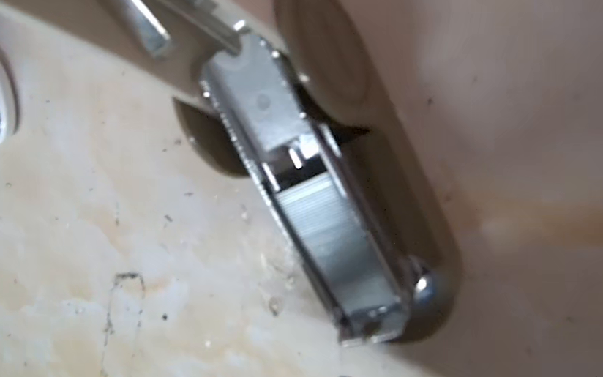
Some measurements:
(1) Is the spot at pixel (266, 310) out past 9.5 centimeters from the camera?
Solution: Yes
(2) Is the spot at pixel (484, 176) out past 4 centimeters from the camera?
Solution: Yes
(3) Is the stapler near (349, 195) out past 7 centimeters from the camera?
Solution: Yes
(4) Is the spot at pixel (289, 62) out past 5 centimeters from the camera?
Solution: Yes
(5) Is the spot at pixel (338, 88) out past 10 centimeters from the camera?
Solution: No
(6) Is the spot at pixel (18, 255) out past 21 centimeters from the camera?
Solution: No
